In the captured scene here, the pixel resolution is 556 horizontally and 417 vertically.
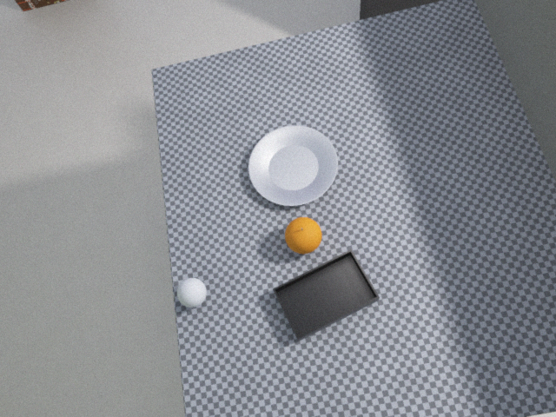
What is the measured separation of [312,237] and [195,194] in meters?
0.288

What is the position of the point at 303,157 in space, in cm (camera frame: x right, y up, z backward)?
(5.5, 10.9, -105.6)

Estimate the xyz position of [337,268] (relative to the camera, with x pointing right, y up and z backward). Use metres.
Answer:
(0.116, -0.116, -0.961)

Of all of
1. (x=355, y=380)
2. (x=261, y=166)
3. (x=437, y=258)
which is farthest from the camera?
(x=261, y=166)

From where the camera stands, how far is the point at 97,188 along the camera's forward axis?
218.0cm

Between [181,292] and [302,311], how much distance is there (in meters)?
0.235

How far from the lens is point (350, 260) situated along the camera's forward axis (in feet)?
3.161

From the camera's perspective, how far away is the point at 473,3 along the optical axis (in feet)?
3.797

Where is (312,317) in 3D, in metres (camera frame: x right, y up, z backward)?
(0.065, -0.207, -0.931)

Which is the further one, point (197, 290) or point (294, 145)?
point (294, 145)

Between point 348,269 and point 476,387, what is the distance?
0.977ft

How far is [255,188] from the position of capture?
102.6 centimetres

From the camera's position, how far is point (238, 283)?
97.5 cm

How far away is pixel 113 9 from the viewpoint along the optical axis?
2570mm

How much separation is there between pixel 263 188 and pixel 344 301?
0.938 ft

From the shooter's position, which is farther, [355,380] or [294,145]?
[294,145]

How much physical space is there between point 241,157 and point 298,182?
0.143 m

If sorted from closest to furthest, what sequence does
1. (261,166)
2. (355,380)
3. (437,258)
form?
1. (355,380)
2. (437,258)
3. (261,166)

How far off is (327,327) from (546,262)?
0.423 m

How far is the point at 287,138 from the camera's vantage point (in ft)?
3.513

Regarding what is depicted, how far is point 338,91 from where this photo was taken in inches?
43.77

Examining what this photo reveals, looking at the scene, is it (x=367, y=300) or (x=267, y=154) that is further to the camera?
(x=267, y=154)

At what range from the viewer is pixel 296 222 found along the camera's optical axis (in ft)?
3.089
